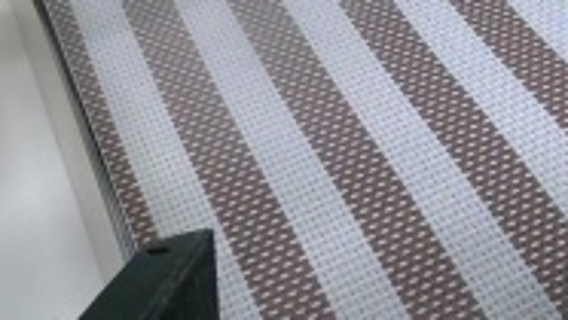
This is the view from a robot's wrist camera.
- the placemat at column 386, row 227 depth (from camera): 12 cm
- pixel column 129, row 38 vs pixel column 309, row 135 closest: Pixel column 309, row 135
- pixel column 542, row 214-to-pixel column 80, row 83 depth gap: 4 cm
- lens-to-pixel column 196, row 96 distance: 15 cm
